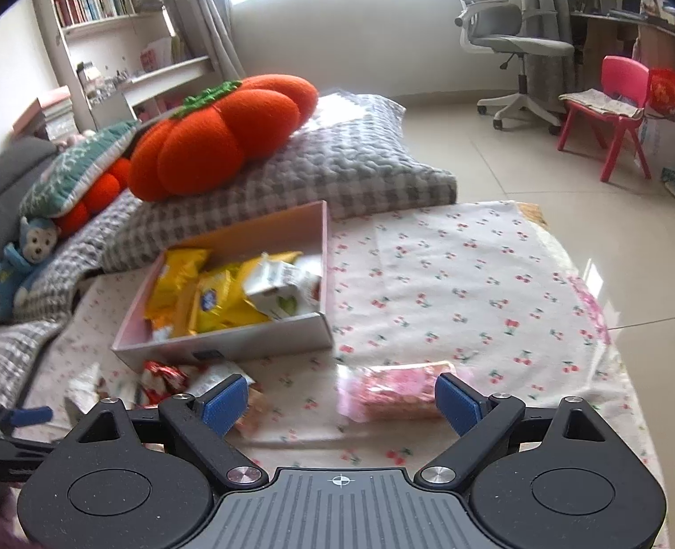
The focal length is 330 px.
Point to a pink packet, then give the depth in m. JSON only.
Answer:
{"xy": [395, 391], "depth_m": 0.222}

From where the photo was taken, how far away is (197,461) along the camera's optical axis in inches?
2.41

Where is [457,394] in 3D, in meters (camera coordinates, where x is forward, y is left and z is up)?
(0.105, -0.042, -0.042)

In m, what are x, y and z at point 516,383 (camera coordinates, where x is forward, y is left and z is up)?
(0.223, -0.142, -0.084)

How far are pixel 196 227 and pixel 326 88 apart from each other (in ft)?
6.12

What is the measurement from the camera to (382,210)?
0.45 m

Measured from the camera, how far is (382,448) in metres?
0.21

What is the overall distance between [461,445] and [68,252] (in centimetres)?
79.0

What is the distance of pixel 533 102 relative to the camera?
135.9 centimetres

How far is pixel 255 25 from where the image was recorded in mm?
1657

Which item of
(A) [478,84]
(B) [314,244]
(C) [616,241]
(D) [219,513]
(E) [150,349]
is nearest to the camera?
(D) [219,513]

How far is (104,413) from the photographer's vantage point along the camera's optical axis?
7.0 cm

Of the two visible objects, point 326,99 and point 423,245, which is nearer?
point 423,245

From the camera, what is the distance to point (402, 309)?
31.3 centimetres

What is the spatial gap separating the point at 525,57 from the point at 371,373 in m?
1.96

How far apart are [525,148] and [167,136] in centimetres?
141.5

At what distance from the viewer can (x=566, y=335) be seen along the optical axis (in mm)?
240

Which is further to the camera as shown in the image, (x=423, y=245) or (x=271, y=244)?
(x=271, y=244)
